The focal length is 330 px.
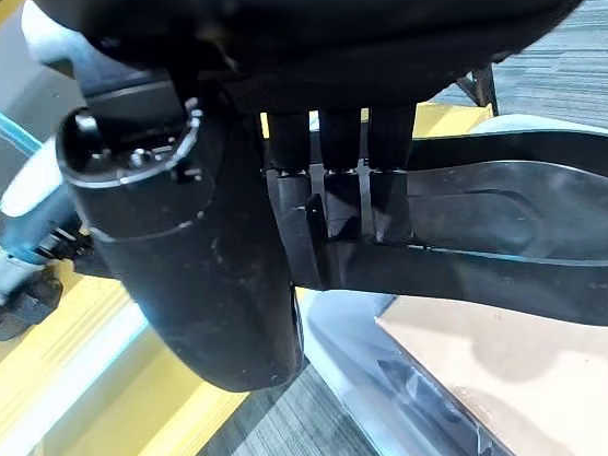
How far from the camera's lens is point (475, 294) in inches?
3.89

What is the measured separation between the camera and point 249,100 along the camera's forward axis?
0.068 m

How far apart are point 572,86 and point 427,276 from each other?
131.3cm

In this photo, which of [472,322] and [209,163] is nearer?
[209,163]

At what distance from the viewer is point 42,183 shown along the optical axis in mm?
215

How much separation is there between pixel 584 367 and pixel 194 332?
1.418 ft

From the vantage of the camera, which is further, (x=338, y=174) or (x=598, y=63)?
(x=598, y=63)

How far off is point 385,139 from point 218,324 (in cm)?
7.2

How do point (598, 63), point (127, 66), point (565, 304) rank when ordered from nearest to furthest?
1. point (127, 66)
2. point (565, 304)
3. point (598, 63)

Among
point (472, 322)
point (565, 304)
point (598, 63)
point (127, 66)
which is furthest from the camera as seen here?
point (598, 63)

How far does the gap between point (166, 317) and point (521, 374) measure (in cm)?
42.9

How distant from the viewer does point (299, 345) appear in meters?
0.092

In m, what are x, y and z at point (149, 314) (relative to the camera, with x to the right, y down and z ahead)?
(-0.030, 0.017, 0.064)

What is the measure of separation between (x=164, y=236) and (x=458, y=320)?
454 millimetres

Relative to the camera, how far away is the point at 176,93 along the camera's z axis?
0.052 metres

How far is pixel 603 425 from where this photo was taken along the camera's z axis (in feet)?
1.008

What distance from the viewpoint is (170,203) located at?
0.050 m

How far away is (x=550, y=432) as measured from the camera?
32.7 cm

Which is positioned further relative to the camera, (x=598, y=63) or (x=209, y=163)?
(x=598, y=63)

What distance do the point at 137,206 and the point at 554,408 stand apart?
0.443 m

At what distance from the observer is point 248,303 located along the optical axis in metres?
0.067

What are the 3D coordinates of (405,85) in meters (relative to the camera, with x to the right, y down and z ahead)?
(0.020, -0.029, 0.067)

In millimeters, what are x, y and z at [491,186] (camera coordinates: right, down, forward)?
(76, -17, 134)
